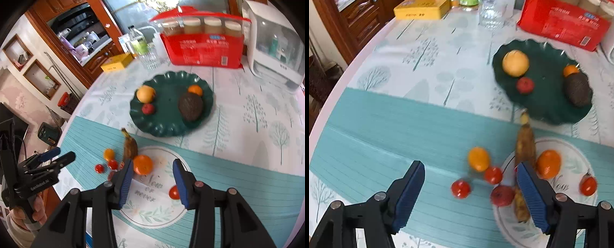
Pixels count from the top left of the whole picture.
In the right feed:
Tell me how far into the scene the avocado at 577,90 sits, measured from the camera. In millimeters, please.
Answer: roughly 261 millimeters
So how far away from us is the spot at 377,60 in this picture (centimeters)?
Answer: roughly 38.4 centimeters
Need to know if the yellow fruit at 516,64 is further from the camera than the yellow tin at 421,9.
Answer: no
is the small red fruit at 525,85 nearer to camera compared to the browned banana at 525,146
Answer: no
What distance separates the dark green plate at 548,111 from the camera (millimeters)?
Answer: roughly 285 millimeters
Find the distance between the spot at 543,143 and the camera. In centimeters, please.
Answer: roughly 26.9 centimeters
